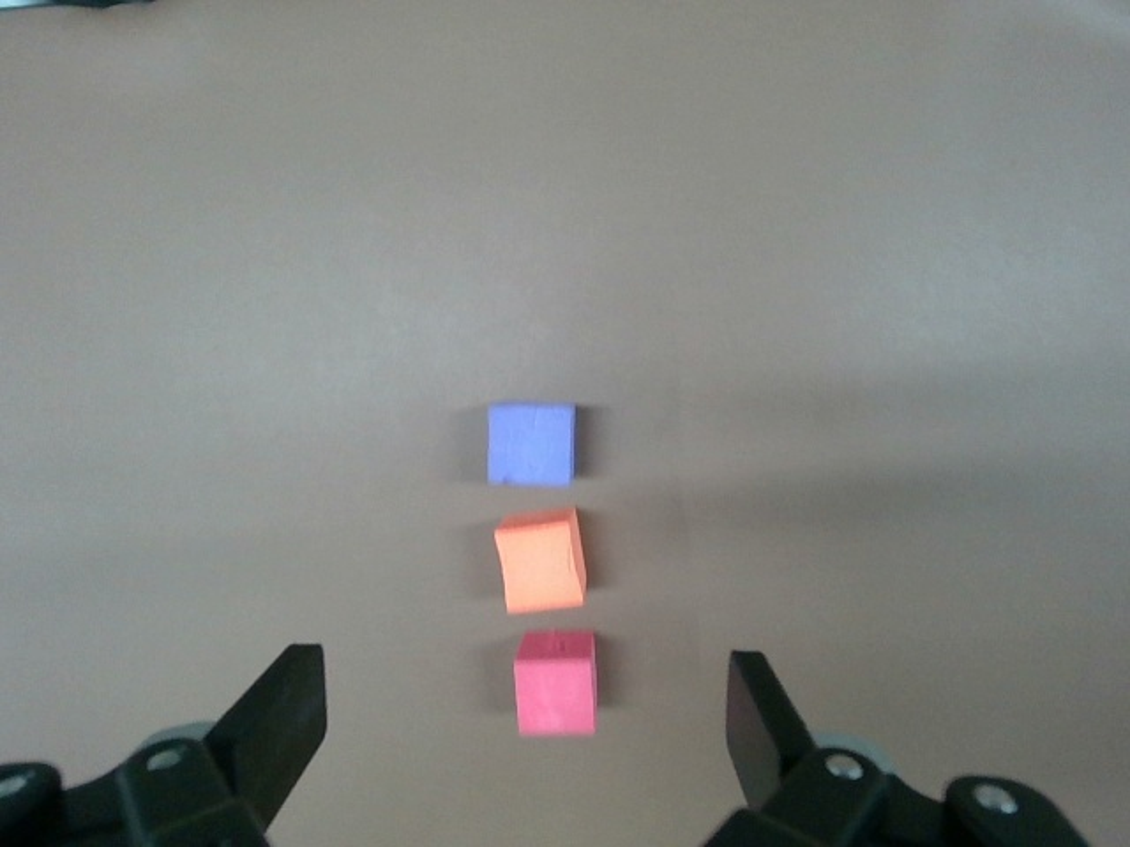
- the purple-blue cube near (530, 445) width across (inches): 2.5
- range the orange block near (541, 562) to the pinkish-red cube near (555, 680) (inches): 3.7
